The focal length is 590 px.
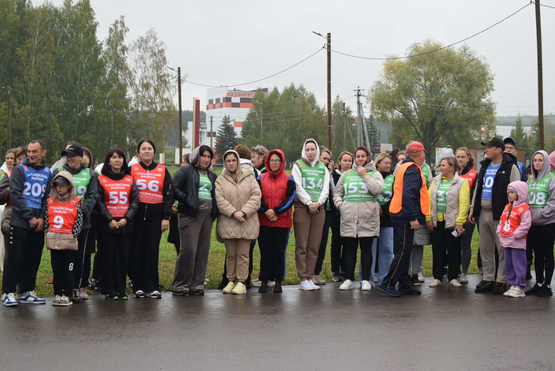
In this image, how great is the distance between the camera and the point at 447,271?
31.4ft

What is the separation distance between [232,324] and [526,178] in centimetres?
699

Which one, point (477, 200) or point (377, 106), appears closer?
point (477, 200)

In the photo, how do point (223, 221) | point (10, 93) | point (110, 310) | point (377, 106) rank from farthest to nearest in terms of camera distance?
point (377, 106) > point (10, 93) > point (223, 221) > point (110, 310)

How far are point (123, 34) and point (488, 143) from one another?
1912 inches

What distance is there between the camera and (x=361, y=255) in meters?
9.00

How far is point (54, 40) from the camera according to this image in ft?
160

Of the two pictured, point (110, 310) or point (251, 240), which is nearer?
point (110, 310)

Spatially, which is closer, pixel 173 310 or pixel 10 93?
pixel 173 310

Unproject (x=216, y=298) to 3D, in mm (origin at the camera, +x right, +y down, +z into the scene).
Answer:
(-854, 1564, 8165)

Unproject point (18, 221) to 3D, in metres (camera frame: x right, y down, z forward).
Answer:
(-3.26, 0.45, 7.40)

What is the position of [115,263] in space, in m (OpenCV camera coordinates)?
(-2.19, 1.05, 7.93)

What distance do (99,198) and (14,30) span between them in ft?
154

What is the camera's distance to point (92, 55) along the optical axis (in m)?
50.7

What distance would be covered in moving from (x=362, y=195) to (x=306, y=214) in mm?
907

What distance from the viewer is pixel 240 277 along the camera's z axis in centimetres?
861

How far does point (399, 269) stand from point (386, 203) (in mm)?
1149

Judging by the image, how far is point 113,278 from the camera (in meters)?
7.88

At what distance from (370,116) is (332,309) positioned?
6709 centimetres

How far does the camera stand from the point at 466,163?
32.6ft

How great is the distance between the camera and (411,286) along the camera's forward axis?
361 inches

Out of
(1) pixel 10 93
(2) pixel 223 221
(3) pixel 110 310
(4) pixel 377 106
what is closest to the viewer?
(3) pixel 110 310

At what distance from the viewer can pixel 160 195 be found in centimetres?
818
